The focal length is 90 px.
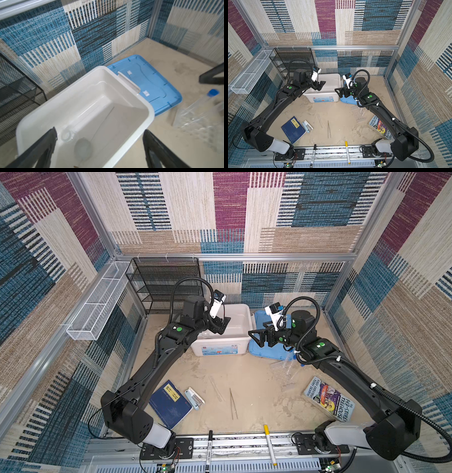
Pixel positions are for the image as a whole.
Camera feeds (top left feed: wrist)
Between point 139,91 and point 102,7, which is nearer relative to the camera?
point 139,91

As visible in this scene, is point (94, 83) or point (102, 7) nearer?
point (94, 83)

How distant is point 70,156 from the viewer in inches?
13.31

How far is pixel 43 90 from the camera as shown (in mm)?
397

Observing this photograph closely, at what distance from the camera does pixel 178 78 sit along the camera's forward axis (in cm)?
52.5

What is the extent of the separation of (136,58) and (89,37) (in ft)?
1.028

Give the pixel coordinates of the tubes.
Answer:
(200, 102)

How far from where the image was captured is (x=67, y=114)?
363 mm

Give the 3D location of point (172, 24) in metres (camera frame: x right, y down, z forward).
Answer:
(0.371, -0.349, 0.634)

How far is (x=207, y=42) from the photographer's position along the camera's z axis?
0.571 metres

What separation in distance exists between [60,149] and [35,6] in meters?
0.452

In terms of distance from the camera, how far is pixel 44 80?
0.407m

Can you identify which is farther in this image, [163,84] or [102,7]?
[163,84]

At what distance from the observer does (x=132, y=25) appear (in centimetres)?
60.4

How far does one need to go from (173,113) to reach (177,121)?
3.2 centimetres

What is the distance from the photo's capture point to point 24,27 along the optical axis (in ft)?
0.862

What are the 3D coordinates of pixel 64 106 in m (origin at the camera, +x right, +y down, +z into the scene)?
(-0.175, 0.077, 0.323)

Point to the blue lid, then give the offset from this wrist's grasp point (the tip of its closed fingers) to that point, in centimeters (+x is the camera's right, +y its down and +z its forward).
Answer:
(144, 81), offset (17.9, -6.2, 42.0)

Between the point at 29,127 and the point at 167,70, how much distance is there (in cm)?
65.4
